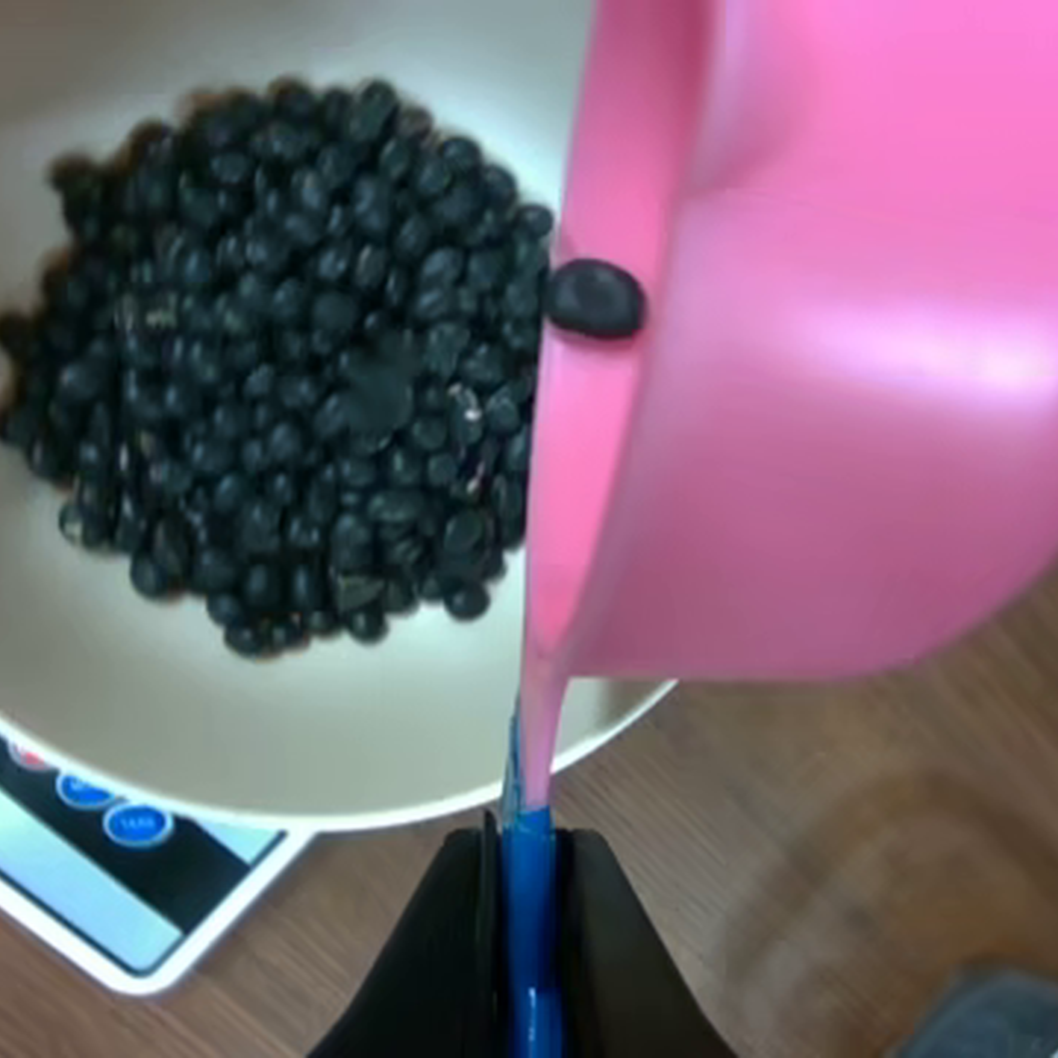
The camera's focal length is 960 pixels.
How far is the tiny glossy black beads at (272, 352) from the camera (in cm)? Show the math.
Actual size ≈ 12.1 cm
Edge pixels: (264, 657), (281, 81)
Size in the image = √((281 − 264)² + (657 − 81)²) = 576 px
Depth = focal length × actual size / size in the image = 960 × 12.1 / 576 = 20.2 cm
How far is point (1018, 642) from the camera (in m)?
0.305
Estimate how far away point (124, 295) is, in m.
0.194
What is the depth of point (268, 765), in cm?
16.6
